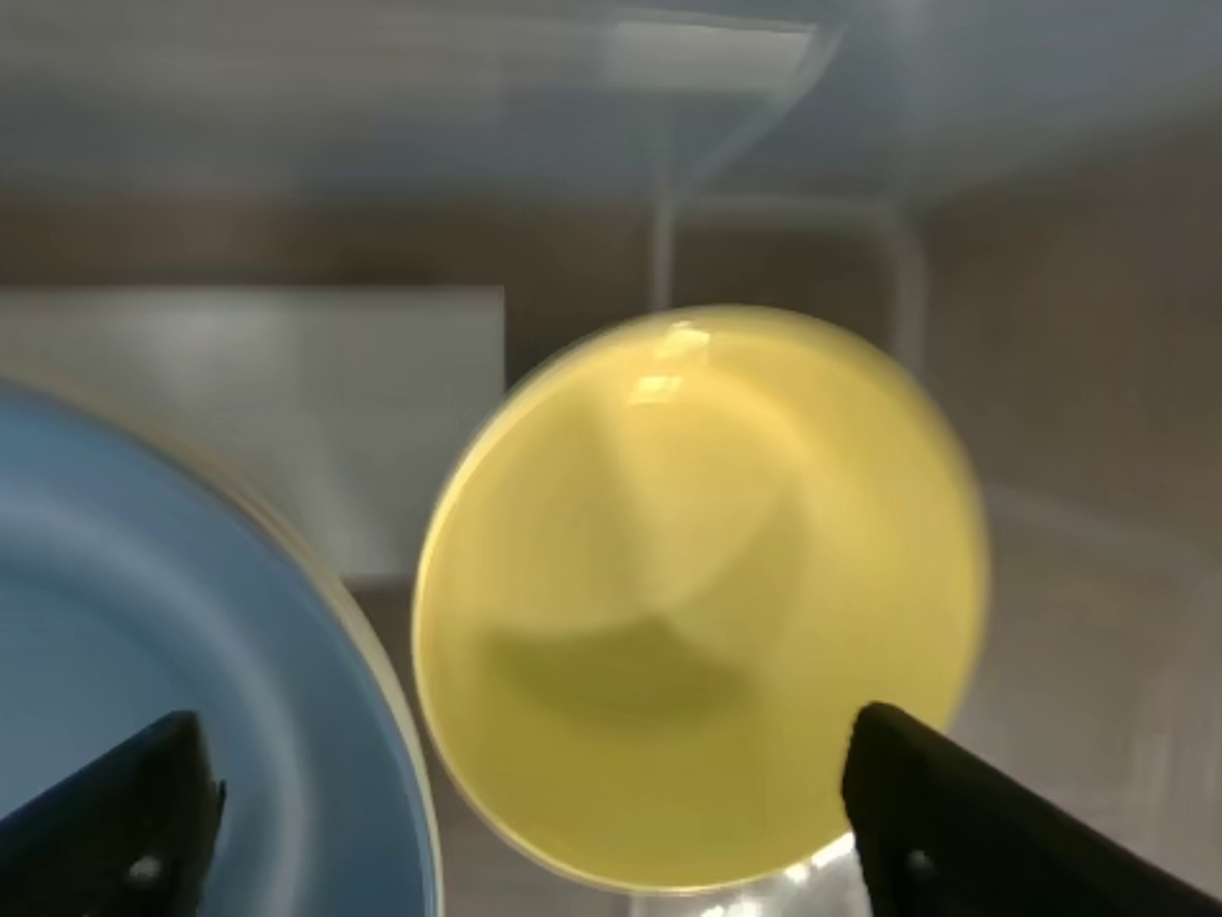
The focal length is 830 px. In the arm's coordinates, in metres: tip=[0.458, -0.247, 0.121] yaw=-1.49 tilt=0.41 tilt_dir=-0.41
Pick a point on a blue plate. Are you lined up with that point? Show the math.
Blue plate: at (3, 589)
Going straight down, the gripper lands at: (455, 574)
Gap right in the picture: about -0.095 m
Gap up in the picture: about -0.002 m
Picture right, in the arm's axes = (cos(yaw), sin(yaw)) = (cos(-1.49), sin(-1.49)) = (0.081, -0.997)
Picture up, in the arm's axes = (-sin(yaw), cos(yaw)) = (0.997, 0.081)
Move = gap right * picture right + gap up * picture up = -0.095 * (0.081, -0.997) + (-0.002) * (0.997, 0.081) = (-0.010, 0.095) m
New position = tip + move = (0.458, -0.247) + (-0.010, 0.095) = (0.448, -0.152) m
Distance to move = sqrt((-0.010)^2 + 0.095^2) = 0.096 m
Lined up (within 0.02 m)? 0.096 >= 0.02, so no
